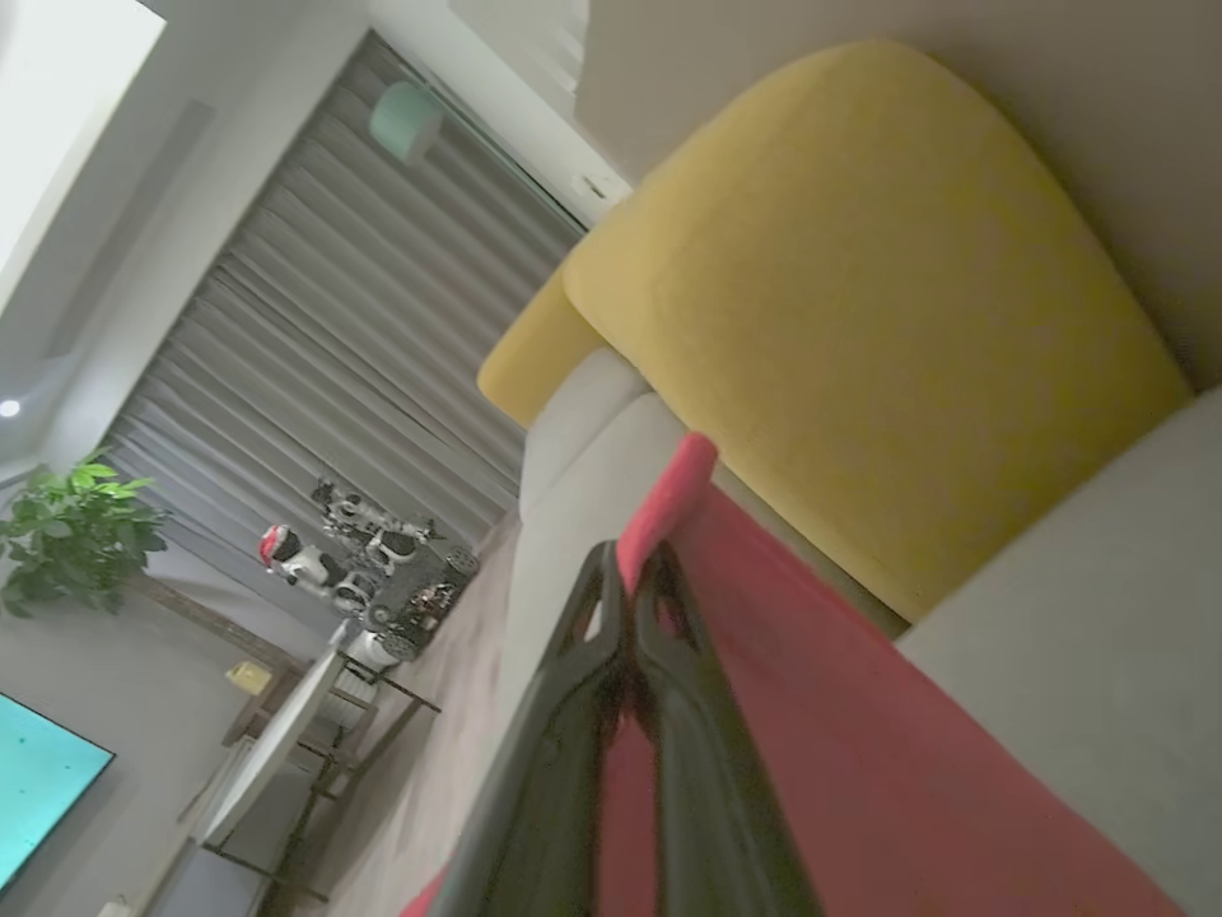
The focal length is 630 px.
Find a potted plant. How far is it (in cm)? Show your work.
Location: (78, 533)
Endpoints: (71, 471), (79, 600)
Size in pixels = sqrt((79 - 71)^2 + (600 - 471)^2) = 129 px
Actual size: about 59.9 cm
Depth = focal length * actual size / size in pixels = 630 * 59.9 / 129 = 292.5 cm
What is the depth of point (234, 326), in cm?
340.0
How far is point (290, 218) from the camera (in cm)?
326.2
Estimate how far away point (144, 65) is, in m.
2.433
